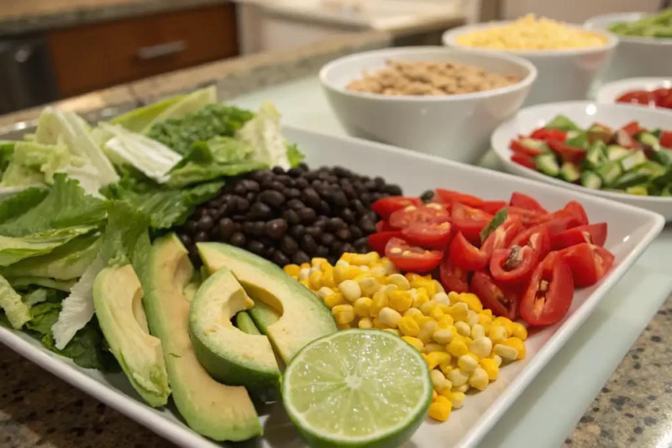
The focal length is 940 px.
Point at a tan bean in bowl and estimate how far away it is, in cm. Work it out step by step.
Location: (428, 79)
Endpoints: (345, 87), (519, 78)
Span in the image = √((519 − 345)² + (87 − 78)²) = 174 px
Real span ≈ 11.6 cm
Distance = focal length × real span / span in the image = 940 × 11.6 / 174 = 62.7 cm
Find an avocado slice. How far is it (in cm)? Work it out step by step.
Location: (180, 356)
Endpoints: (152, 245), (225, 439)
Span in the image = √((225 − 152)² + (439 − 245)²) = 207 px
Real span ≈ 9.2 cm
Distance = focal length × real span / span in the image = 940 × 9.2 / 207 = 41.8 cm
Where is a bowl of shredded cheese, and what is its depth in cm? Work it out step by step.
Location: (545, 52)
Endpoints: (445, 31), (603, 66)
Span in the image = √((603 − 445)² + (66 − 31)²) = 162 px
Real span ≈ 11.8 cm
Distance = focal length × real span / span in the image = 940 × 11.8 / 162 = 68.5 cm
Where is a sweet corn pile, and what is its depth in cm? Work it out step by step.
Location: (419, 320)
Endpoints: (286, 266), (500, 365)
Span in the image = √((500 − 286)² + (365 − 266)²) = 236 px
Real span ≈ 11.1 cm
Distance = focal length × real span / span in the image = 940 × 11.1 / 236 = 44.2 cm
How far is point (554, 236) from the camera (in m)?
0.483
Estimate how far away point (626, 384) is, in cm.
42.9
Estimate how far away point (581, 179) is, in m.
0.556
